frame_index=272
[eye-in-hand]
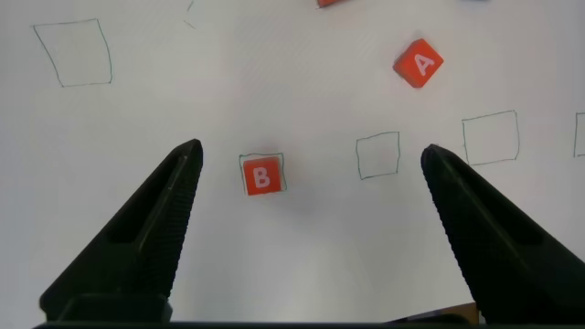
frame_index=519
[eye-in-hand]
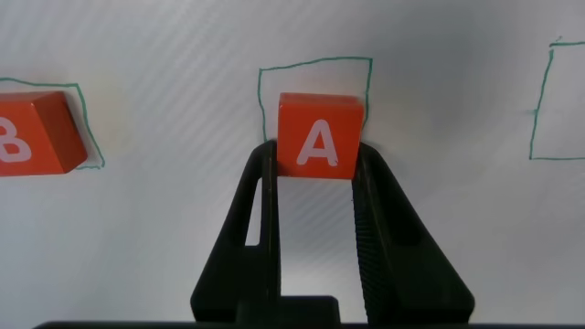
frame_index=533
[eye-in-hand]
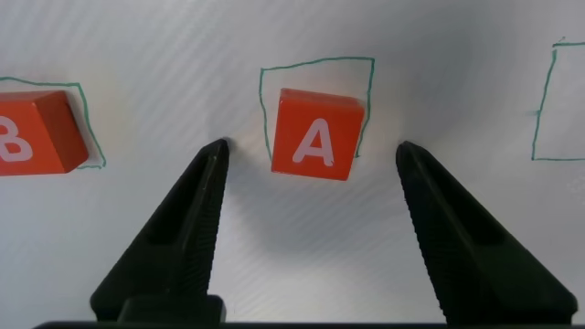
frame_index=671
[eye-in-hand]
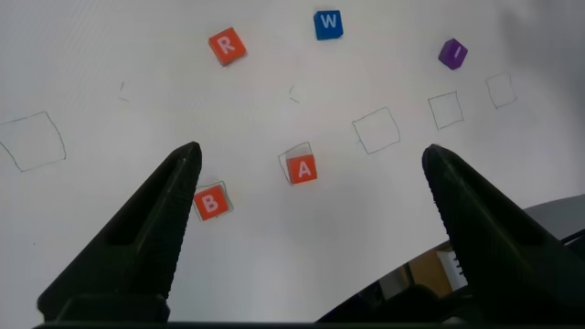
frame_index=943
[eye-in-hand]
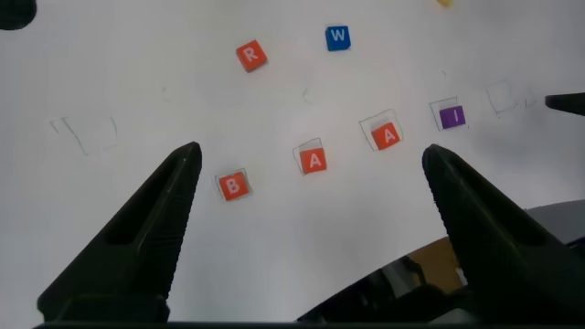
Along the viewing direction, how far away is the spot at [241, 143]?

0.390 m.

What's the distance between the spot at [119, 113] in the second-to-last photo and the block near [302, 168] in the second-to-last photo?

0.204 m.

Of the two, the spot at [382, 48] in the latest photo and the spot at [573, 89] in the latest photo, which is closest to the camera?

The spot at [382, 48] in the latest photo.

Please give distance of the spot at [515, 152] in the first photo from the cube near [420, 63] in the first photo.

0.146 m.

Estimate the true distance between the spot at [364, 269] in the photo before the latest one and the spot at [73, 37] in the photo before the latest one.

0.421 m.

